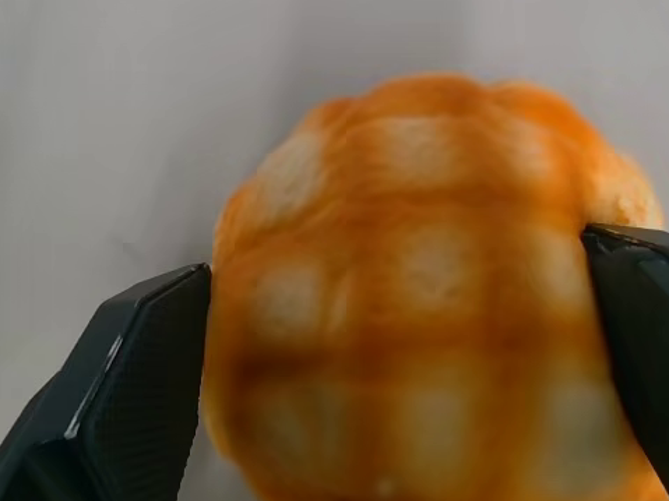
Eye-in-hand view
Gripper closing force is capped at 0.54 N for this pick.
(1) What is the true 3D distance from pixel (629, 297) to pixel (284, 230) in centimeters? Digits only.
Solution: 5.2
(2) Could you estimate how far pixel (629, 297) is from the camera in centimeters? Digits only.
Solution: 7.7
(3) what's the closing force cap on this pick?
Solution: The closing force is capped at 0.54 N.
(4) how far is pixel (548, 482) from the orange bun located at (423, 320) in real life
In centimeters, please. Digits only.
Solution: 2.9
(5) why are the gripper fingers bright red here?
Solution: They aren't red, the gripper fingers are black.
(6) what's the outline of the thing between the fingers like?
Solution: It's roughly round with a bumpy, uneven edge.
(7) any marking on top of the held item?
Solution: Yes, darker brownish-orange bands cross over it in a grid, leaving paler patches between them.
